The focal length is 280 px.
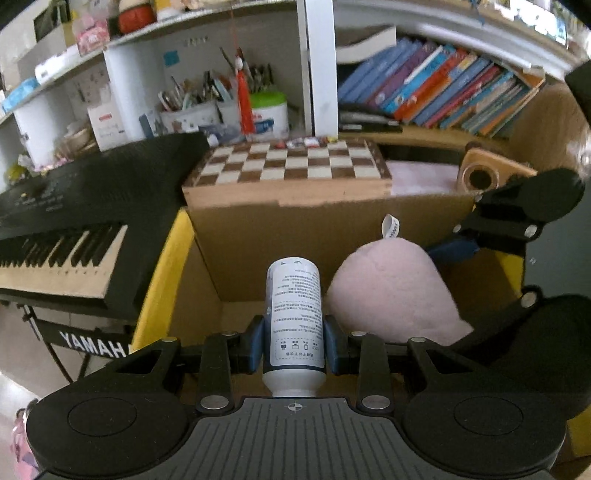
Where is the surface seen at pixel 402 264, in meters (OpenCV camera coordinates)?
(0.061, 0.006, 0.153)

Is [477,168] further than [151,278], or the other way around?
[477,168]

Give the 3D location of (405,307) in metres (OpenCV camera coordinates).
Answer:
(0.059, 0.028, 0.141)

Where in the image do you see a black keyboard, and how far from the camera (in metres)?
[74, 222], 0.361 metres

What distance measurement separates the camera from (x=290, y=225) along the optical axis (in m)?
0.206

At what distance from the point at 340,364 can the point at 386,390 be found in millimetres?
35

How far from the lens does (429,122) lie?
0.481 m

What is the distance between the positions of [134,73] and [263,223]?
1.877ft

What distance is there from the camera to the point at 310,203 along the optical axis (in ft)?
0.642

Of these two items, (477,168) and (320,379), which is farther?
(477,168)

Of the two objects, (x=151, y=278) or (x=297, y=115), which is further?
(x=297, y=115)

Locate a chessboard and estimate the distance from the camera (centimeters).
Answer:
(292, 164), 37.1 centimeters

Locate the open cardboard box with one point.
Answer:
(236, 236)

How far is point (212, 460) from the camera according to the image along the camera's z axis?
1.61 inches

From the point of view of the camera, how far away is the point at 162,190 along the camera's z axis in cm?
36.8

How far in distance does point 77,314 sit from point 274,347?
0.345 metres

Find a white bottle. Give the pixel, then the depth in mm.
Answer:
(294, 314), 134 mm

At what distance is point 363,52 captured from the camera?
1.191ft

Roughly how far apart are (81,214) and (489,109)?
83.7 centimetres

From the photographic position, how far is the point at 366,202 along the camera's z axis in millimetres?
193

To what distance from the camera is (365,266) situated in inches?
6.26
